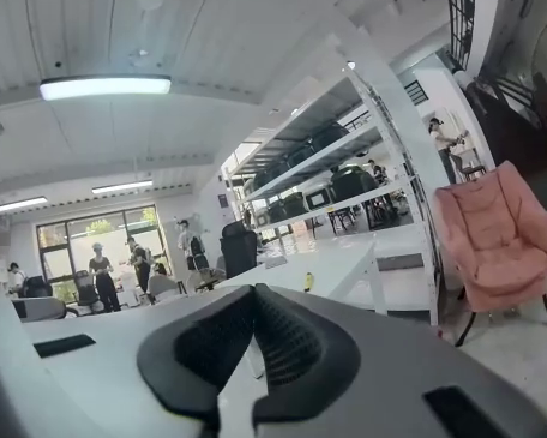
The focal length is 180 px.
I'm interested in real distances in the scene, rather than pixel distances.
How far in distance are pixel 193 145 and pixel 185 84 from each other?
5.846ft

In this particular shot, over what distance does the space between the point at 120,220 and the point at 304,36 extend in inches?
240.42

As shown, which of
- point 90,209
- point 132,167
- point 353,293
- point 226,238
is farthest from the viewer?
point 90,209

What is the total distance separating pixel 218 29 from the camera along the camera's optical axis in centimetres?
125.5

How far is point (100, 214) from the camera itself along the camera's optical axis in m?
3.909

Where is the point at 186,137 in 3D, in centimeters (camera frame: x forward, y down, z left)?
(305.7, -157.8, 168.0)

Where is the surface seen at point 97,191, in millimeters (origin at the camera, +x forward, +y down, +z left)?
(2659, -469, 3523)

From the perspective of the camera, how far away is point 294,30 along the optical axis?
5.045 ft

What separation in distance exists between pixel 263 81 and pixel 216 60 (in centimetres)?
85.6

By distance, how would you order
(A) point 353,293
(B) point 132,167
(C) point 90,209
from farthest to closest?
(C) point 90,209 > (B) point 132,167 > (A) point 353,293

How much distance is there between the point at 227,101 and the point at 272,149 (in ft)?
3.351

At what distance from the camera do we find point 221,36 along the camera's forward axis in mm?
1355

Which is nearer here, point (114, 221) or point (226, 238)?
point (226, 238)

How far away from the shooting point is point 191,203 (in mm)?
5641

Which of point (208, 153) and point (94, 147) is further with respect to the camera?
point (208, 153)

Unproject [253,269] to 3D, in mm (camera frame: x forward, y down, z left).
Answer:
(1407, 396, 150)

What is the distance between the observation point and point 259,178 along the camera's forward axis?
7.707 feet

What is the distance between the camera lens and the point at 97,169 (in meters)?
2.530

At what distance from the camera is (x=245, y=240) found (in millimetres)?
1963

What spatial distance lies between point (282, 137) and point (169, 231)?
182.75 inches

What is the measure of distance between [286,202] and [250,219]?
116.1 centimetres

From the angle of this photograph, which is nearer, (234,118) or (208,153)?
(234,118)

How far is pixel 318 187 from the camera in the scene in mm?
1737
